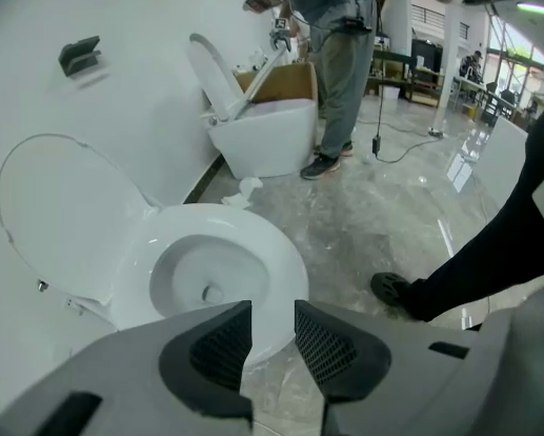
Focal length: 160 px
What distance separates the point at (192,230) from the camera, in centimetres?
37.0
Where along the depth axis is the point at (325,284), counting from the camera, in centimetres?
60.7
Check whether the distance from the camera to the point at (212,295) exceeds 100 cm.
no
